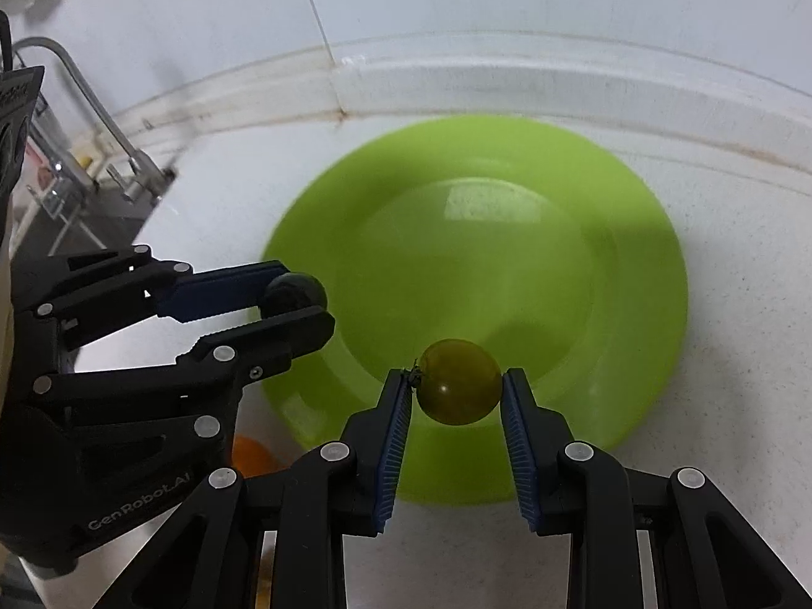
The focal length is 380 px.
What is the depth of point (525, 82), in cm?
23.6
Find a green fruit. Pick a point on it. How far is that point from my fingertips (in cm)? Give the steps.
Where the fingertips would meet: at (458, 382), depth ≈ 12.9 cm
Green fruit: at (458, 388), depth ≈ 10.8 cm
Forward = object depth − fingertip depth = 10.8 − 12.9 = -2.1 cm
Right of the fingertips ≈ 0.0 cm
Down from the fingertips ≈ -0.4 cm
Total distance = √(forward² + right² + down²) = √((-2.1)² + 0.0² + (-0.4)²) = 2.1 cm
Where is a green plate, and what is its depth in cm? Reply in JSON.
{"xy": [510, 235], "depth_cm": 19.8}
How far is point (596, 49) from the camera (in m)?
0.210
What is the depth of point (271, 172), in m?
0.271
